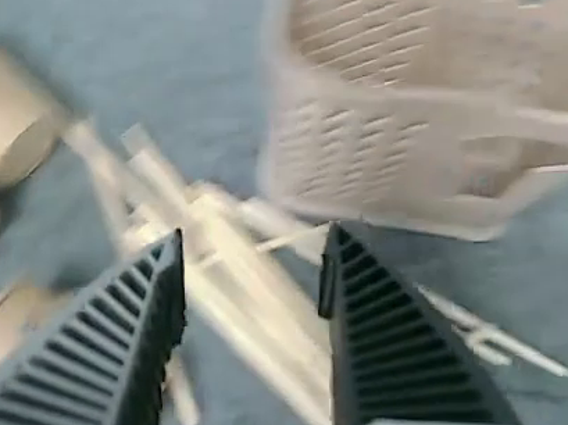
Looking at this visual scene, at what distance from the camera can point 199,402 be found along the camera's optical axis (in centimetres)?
32.7

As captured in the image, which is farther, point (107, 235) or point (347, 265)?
point (107, 235)

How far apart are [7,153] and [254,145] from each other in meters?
0.139

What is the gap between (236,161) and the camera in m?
0.372

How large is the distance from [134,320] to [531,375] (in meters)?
0.286

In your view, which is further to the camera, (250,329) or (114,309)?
(250,329)

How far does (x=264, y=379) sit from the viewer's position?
33.1 centimetres

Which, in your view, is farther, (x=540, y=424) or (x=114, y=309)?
(x=540, y=424)

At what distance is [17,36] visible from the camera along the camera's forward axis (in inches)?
15.61

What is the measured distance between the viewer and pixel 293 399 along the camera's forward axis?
0.328m

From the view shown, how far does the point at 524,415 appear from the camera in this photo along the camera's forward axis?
1.086 ft

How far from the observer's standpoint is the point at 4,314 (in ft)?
1.002

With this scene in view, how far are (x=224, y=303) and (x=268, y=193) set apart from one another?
0.067m

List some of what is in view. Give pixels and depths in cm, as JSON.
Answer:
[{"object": "chopsticks", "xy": [225, 274], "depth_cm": 34.8}]

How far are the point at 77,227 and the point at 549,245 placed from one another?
0.870 feet

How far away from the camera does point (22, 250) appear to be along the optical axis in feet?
1.145

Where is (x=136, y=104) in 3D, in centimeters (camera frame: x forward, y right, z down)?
(38.2, -9.1, -6.7)

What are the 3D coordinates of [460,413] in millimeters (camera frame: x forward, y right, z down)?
(87, 23, 27)
